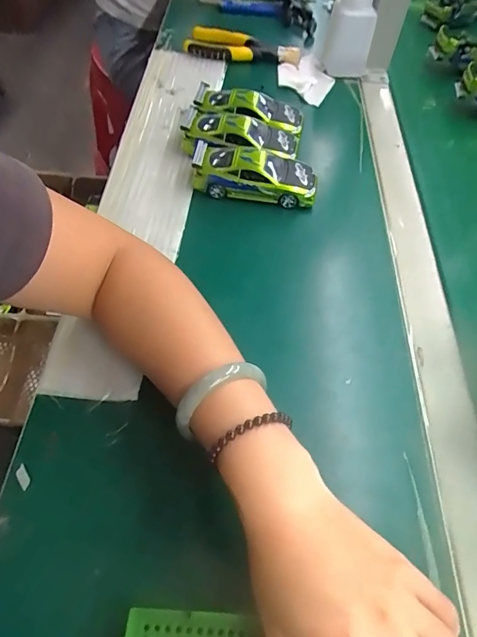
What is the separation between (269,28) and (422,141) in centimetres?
30.3

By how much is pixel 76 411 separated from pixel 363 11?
576 millimetres

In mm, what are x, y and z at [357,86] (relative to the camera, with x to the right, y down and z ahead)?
(164, -320, 616)

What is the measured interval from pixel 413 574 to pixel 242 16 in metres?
0.802

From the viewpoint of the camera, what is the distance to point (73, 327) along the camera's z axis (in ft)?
1.163

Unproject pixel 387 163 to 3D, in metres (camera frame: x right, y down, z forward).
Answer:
(0.187, -0.194, 0.558)

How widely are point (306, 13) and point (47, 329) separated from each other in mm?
646

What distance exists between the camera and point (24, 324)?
2.054 feet

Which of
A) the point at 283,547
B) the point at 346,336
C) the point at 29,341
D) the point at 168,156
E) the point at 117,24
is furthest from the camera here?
the point at 117,24

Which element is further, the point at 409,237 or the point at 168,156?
the point at 168,156

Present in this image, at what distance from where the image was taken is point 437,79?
664 mm

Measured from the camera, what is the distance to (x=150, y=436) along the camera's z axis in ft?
1.069

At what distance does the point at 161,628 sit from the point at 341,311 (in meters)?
0.266

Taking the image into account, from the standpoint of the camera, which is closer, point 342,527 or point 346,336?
point 342,527

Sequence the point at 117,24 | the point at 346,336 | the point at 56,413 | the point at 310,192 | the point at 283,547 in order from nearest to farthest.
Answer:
the point at 283,547 → the point at 56,413 → the point at 346,336 → the point at 310,192 → the point at 117,24

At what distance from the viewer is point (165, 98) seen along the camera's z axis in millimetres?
583

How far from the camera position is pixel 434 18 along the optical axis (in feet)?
2.439

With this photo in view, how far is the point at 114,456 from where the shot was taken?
321mm

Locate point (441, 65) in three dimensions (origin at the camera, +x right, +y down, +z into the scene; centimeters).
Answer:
(29.8, -37.0, 65.4)

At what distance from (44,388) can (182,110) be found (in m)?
0.385

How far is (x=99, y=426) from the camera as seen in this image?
33.0 centimetres

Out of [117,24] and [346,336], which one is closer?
[346,336]

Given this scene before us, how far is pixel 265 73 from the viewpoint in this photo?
0.634m
